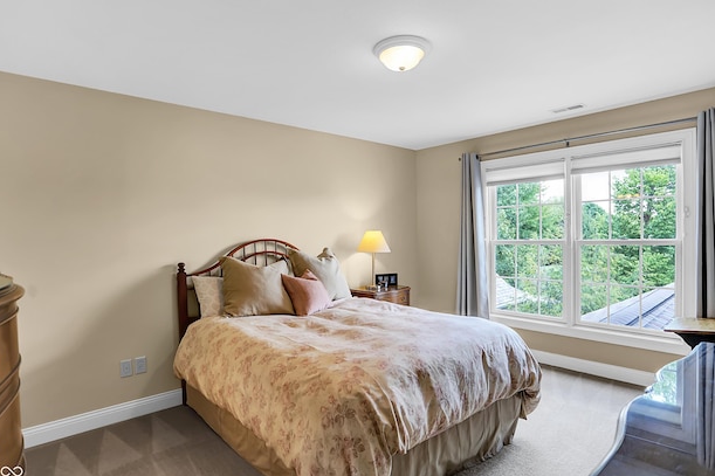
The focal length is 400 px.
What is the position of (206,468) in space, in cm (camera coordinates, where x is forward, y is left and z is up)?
(232, 87, -134)

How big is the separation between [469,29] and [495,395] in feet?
6.63

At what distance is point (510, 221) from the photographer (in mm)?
4438

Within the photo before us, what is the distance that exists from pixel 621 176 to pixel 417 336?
2.68 meters

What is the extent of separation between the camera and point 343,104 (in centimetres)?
336

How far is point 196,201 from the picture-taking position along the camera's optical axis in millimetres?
3354

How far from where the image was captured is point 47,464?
2.39m

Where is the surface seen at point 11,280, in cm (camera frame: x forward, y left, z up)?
(109, 94, -11)

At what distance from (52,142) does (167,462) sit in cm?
222

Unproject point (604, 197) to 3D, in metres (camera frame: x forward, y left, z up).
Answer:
(3.72, -2.32, 0.38)

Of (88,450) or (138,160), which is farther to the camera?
(138,160)

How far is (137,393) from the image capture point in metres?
3.05

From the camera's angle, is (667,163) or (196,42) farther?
(667,163)

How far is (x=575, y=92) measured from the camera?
3118 millimetres

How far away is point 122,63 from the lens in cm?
251

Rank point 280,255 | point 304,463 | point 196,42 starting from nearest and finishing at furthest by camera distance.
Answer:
point 304,463, point 196,42, point 280,255

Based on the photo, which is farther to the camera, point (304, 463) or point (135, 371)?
point (135, 371)

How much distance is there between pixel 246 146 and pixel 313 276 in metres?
1.34

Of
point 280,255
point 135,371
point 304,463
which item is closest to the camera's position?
point 304,463

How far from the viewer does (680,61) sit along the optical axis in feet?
8.41

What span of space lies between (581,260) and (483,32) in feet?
8.68

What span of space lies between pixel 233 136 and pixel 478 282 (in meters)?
2.93

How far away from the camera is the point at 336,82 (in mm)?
2858
